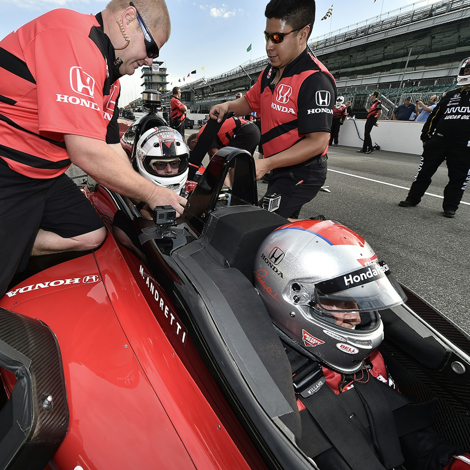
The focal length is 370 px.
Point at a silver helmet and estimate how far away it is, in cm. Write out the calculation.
Pixel: (326, 291)
Endpoints: (277, 229), (373, 350)
Size in pixels = √((373 − 277)² + (350 − 229)²) = 154 px
Actual size ≈ 33.3 cm
Distance from the camera = focal length × actual size ÷ size in pixels = 370 × 33.3 ÷ 154 = 80.0 cm
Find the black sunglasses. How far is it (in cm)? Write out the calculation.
Pixel: (279, 35)
Endpoints: (266, 39), (309, 25)
Size in pixels = √((309 − 266)² + (39 − 25)²) = 45 px
Actual size ≈ 17.9 cm
Distance from the camera = focal length × actual size ÷ size in pixels = 370 × 17.9 ÷ 45 = 147.2 cm
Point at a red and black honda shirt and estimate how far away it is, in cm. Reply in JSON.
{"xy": [45, 92], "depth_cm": 85.0}
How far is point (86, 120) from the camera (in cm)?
88.5
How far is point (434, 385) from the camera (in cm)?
87.2
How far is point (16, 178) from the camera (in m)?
0.990
